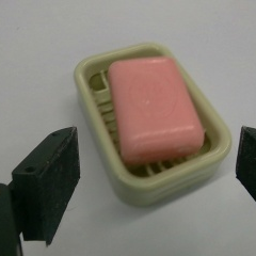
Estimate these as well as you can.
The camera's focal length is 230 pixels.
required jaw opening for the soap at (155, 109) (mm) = 52
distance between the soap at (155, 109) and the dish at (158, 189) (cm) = 5.0
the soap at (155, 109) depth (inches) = 5.9
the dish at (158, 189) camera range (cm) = 14.2
